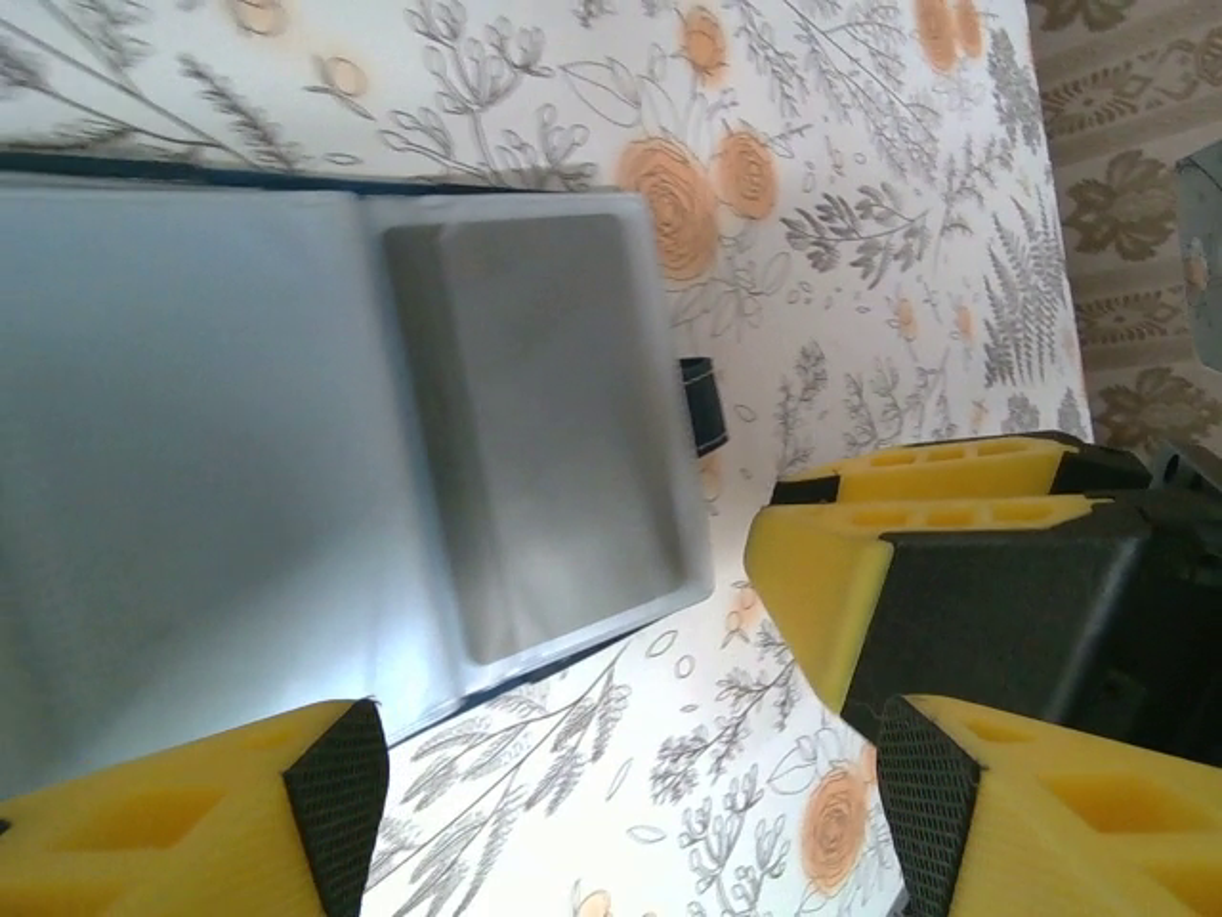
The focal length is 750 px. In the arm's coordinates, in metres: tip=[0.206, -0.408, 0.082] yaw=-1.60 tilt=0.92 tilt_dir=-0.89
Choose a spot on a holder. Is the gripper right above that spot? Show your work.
Holder: pixel (537, 423)
Going straight down, the gripper lands at: (416, 675)
Gap right in the picture ≈ 0.025 m
Gap up in the picture ≈ 0.047 m
Picture right, in the arm's axes = (cos(yaw), sin(yaw)) = (cos(-1.60), sin(-1.60)) = (-0.029, -1.000)
Picture up, in the arm's axes = (-sin(yaw), cos(yaw)) = (1.000, -0.029)
Move = gap right * picture right + gap up * picture up = 0.025 * (-0.029, -1.000) + 0.047 * (1.000, -0.029) = (0.046, -0.026) m
Target = tip + move = (0.206, -0.408) + (0.046, -0.026) = (0.252, -0.434) m
Distance to move = sqrt(0.046^2 + (-0.026)^2) = 0.053 m
Lined up (within 0.02 m)? 0.053 >= 0.02, so no
